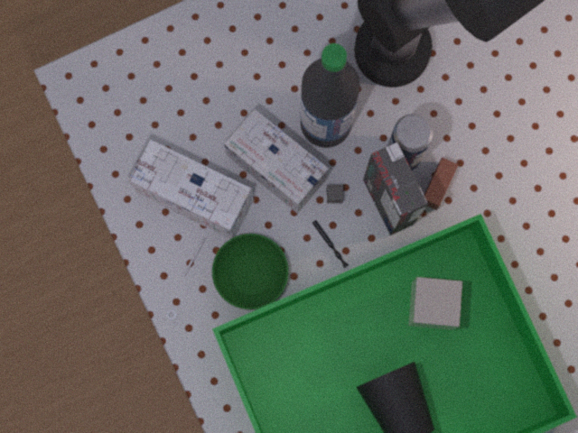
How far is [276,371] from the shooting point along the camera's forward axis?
148.7 cm

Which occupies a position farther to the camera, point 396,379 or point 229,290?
point 229,290

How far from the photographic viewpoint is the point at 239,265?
151.3 cm

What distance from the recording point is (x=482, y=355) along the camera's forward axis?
1490 mm

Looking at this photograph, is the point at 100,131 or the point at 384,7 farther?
the point at 100,131

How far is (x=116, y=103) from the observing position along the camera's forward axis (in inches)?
61.44

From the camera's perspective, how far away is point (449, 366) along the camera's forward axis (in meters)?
1.488

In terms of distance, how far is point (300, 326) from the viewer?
1498mm

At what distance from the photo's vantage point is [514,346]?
149.2 cm

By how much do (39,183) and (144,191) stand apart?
0.878m

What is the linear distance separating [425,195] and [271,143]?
23.2cm

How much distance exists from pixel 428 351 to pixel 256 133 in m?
0.391

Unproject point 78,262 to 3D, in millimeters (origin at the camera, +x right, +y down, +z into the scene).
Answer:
(-450, 99, 2259)

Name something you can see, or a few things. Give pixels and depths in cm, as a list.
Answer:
- bottle (329, 97): 134.0 cm

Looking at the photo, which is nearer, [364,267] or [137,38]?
[364,267]

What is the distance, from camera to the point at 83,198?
228.4 centimetres

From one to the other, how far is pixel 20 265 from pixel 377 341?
40.84 inches

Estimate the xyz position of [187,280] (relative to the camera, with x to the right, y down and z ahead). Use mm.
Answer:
(-145, 92, 1513)
